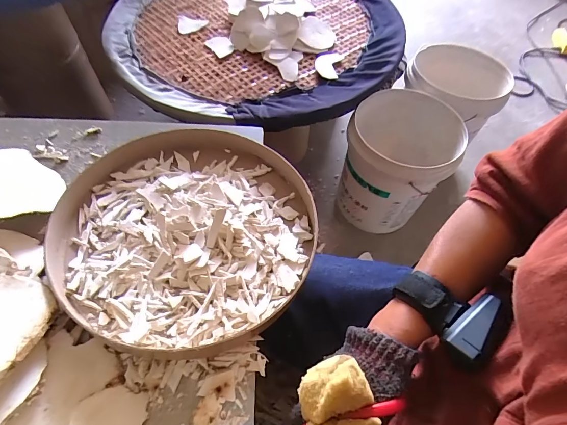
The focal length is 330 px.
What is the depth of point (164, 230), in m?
0.39
